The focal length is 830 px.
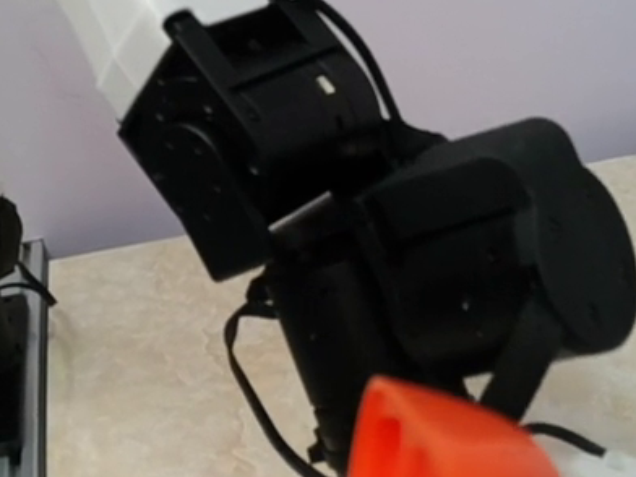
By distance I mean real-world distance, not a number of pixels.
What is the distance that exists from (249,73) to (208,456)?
0.951ft

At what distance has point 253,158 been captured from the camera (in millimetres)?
260

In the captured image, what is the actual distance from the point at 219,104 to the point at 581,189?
114mm

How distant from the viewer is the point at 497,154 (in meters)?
0.227

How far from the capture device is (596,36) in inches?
33.77

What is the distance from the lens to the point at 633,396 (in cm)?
51.3

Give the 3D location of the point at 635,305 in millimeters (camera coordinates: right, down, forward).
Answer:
(97, 20, 247)

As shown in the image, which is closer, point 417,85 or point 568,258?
point 568,258

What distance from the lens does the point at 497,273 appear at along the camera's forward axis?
231 mm

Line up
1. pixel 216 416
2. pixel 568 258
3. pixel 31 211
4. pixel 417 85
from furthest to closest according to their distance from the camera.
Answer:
pixel 417 85, pixel 31 211, pixel 216 416, pixel 568 258

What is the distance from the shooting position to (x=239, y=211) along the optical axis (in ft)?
0.871

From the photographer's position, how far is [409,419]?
8.4 centimetres

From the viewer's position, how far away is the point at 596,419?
0.496 metres

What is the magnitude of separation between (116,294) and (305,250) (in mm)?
427

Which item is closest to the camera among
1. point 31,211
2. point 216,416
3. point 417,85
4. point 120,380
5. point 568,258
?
point 568,258

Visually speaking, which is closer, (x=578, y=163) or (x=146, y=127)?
(x=578, y=163)

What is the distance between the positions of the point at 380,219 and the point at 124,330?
0.408 metres

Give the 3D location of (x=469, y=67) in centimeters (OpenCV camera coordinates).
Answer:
(15.4, -17.3, 82.9)

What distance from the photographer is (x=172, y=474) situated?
0.474 meters

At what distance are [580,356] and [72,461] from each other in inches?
14.06

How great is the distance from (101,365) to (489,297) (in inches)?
16.02

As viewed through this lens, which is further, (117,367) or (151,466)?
(117,367)

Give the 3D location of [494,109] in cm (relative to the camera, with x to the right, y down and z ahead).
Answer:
(18.4, -13.5, 85.9)
